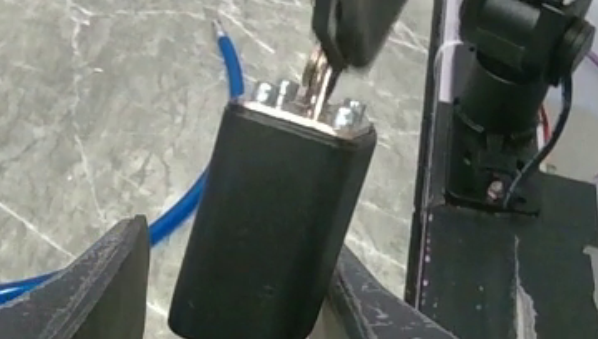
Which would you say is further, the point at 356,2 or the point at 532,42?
the point at 532,42

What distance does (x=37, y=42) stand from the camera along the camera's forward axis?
2.079 feet

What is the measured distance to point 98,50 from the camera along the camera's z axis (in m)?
0.631

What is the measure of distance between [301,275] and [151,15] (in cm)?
62.6

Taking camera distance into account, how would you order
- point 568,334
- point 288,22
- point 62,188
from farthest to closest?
point 288,22
point 62,188
point 568,334

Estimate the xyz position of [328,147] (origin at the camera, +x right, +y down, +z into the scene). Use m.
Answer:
(0.003, -0.003, 0.084)

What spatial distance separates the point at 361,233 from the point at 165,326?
15.3 centimetres

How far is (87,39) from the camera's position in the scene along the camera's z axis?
2.109ft

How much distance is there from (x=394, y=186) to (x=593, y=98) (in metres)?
0.224

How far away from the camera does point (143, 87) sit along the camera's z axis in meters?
0.602

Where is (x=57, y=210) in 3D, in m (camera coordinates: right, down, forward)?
(-0.171, 0.029, 0.500)

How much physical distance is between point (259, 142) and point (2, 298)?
1.328 feet

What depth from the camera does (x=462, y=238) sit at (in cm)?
51.6

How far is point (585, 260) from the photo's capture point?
0.509 meters

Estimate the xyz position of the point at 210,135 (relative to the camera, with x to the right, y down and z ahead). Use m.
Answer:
(-0.071, -0.027, 0.568)

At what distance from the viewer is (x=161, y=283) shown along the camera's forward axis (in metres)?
0.465

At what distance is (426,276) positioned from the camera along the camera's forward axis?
490mm

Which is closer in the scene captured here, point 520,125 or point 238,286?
point 238,286

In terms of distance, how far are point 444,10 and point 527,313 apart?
357 millimetres

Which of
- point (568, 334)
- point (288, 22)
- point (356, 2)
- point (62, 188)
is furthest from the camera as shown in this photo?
point (288, 22)

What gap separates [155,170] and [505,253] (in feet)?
0.851

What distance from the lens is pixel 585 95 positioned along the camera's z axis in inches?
25.40

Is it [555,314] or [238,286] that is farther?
[555,314]
